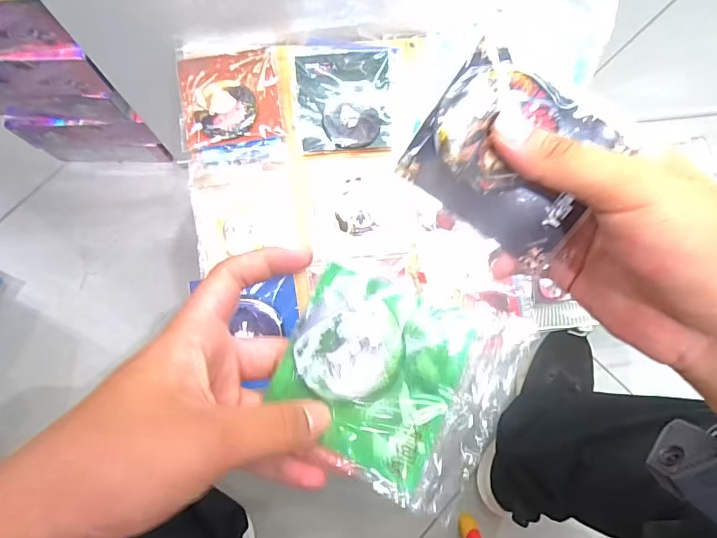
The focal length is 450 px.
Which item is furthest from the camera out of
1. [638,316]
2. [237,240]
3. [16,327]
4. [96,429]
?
[16,327]

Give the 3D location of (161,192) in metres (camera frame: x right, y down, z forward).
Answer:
(-0.327, -0.126, 0.746)

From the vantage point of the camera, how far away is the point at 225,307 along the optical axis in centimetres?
23.3

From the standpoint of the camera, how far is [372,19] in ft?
1.425

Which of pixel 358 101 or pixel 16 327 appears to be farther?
pixel 16 327

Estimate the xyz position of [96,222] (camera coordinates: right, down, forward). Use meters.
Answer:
(-0.422, -0.075, 0.725)

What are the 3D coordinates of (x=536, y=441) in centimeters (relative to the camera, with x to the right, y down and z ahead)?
(21.9, 21.2, 55.5)

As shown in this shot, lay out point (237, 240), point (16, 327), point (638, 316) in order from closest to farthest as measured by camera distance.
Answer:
point (638, 316) → point (237, 240) → point (16, 327)

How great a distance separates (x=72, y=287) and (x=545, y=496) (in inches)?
28.15

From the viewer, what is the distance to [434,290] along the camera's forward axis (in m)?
0.424

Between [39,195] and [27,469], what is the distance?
71.5 cm

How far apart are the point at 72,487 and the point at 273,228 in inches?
10.77

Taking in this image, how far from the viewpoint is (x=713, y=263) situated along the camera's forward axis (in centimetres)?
16.9

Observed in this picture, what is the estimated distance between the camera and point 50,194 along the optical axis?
2.422 ft

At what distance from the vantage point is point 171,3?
1.327 ft

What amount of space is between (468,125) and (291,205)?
24.3 cm

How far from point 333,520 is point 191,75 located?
618mm

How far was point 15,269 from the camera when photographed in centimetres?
68.1

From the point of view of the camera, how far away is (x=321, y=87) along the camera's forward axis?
1.428 ft

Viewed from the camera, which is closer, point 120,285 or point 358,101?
point 358,101

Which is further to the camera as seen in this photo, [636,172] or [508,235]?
[508,235]

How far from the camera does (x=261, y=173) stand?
42.1cm

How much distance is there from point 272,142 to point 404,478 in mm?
324
